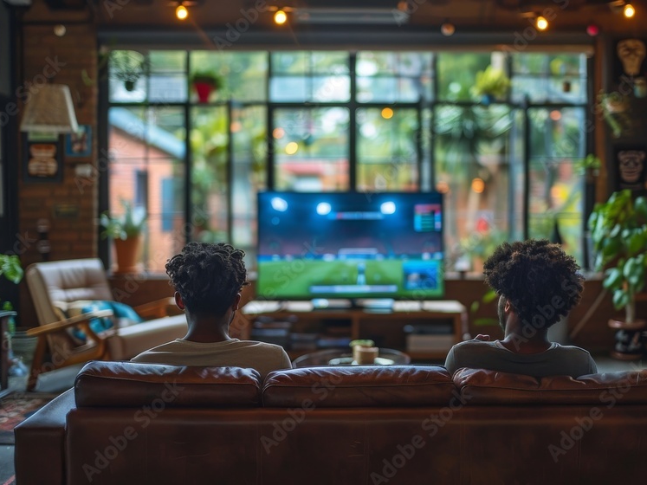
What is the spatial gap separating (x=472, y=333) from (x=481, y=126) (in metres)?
2.14

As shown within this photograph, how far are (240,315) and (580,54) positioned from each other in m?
3.49

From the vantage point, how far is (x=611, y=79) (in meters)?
5.85

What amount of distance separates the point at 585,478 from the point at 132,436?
48.1 inches

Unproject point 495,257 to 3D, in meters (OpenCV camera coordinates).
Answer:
(0.58, 0.05, 2.44)

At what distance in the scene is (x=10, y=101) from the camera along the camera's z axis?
577 centimetres

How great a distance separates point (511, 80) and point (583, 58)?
24.2 inches

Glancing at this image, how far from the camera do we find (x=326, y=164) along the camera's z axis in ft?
20.5

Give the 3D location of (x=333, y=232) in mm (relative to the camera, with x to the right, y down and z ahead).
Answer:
(77, -73, 5396)

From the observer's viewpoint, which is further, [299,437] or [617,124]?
[617,124]

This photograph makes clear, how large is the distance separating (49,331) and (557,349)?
3347 millimetres

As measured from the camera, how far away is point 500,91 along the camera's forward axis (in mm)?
6064

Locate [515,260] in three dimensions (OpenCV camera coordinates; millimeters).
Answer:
(606, 56, 2296)

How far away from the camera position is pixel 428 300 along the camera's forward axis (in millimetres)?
5493

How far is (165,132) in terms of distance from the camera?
20.4 feet

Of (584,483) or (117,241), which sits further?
(117,241)

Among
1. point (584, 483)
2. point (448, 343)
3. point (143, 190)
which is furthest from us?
point (143, 190)

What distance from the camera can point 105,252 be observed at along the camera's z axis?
6115 mm

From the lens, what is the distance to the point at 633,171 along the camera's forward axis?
5824mm

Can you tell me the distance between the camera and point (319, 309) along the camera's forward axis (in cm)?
535

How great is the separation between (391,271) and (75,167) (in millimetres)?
2674

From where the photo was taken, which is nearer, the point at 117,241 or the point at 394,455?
the point at 394,455

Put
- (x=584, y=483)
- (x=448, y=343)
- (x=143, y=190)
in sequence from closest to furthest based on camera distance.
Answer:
(x=584, y=483)
(x=448, y=343)
(x=143, y=190)
